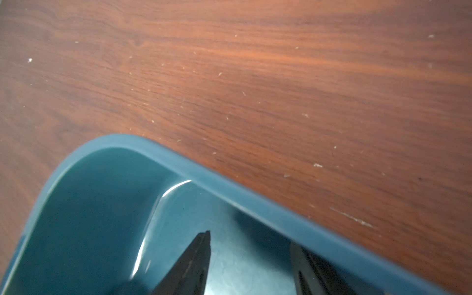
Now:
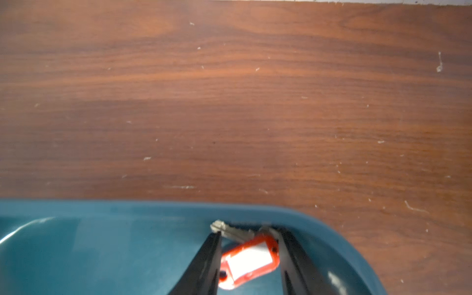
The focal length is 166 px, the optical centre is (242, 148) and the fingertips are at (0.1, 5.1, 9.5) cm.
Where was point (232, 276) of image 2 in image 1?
out of view
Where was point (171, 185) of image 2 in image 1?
[341, 211]
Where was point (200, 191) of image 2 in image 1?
[381, 236]
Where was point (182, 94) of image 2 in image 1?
[386, 97]
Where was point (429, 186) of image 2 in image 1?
out of view
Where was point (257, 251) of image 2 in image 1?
out of view
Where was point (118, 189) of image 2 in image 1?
[276, 188]
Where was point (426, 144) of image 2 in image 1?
out of view
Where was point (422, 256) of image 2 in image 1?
out of view
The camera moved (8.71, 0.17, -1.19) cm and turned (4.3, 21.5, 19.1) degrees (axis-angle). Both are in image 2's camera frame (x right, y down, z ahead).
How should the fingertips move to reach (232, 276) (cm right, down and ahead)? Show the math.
In image 1: out of view, so can't triangulate
Estimated depth ≈ 10.4 cm
Right of the camera ≈ -0.7 cm
Down from the camera ≈ 7.6 cm
Offset = (right, down, depth) - fingertips = (-0.7, 7.6, 10.4) - (0.1, 5.1, 9.5) = (-0.8, 2.5, 0.9) cm
Would the fingertips close on that exact spot? no
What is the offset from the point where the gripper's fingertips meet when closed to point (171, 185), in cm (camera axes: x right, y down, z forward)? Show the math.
In image 1: (341, 211)
Lens distortion: small
Without the rotation = (341, 211) rotated by (-4.3, -21.5, -19.1) degrees = (286, 193)
Disparity in x = 286 - 171 = 115 px
Pixels from centre = 286 - 242 = 44 px
Depth = (focal length × move right - pixels from centre × move ahead) / disparity = (166 × 8.71 - 44 × (-1.19)) / 115 = (1445.86 - (-52.36)) / 115 = 1498.22 / 115 = 13.0 cm
Right of the camera = (x - centre x) × depth / focal length = (171 - 242) × 13.0 / 166 = -5.6 cm
Down from the camera = (y - centre y) × depth / focal length = (185 - 148) × 13.0 / 166 = 2.9 cm
Offset = (right, down, depth) - fingertips = (-5.6, 2.9, 13.0) - (0.1, 5.1, 9.5) = (-5.7, -2.2, 3.5) cm
Would the fingertips close on that exact spot? no
